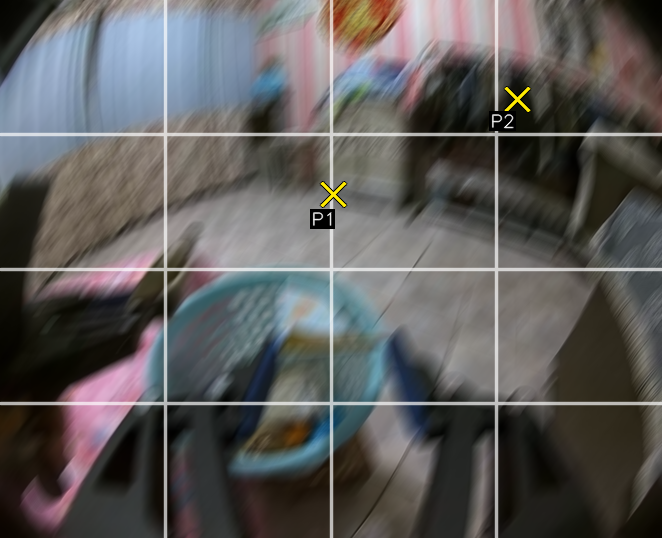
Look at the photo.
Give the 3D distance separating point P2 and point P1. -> 166 centimetres
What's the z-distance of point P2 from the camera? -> 96 centimetres
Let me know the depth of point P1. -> 214 centimetres
